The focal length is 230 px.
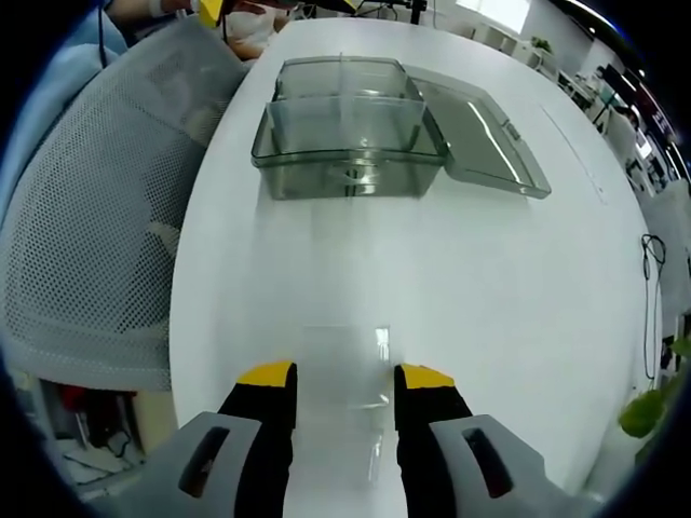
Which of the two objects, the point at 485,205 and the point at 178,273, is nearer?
the point at 178,273

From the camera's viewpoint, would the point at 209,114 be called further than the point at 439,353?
Yes

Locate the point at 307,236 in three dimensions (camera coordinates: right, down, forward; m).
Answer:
(-0.026, -0.018, 0.149)

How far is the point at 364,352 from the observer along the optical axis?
4.98 inches

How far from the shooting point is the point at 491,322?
0.132 m

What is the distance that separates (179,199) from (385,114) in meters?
0.198

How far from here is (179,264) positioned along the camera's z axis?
14.0 centimetres

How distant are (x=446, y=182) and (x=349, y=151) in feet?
0.318

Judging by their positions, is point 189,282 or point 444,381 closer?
point 444,381

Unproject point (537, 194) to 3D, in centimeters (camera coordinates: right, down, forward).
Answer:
(15.9, -5.8, 13.4)

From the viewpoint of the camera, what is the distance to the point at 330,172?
4.97 inches

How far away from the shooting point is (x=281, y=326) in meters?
0.130

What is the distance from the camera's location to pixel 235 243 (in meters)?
0.147

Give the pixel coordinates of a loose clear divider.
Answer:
[346,366]

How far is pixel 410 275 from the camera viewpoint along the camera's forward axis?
141mm

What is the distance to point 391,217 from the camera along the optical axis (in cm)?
15.4

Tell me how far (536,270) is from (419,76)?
0.228 meters

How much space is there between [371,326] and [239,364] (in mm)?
86
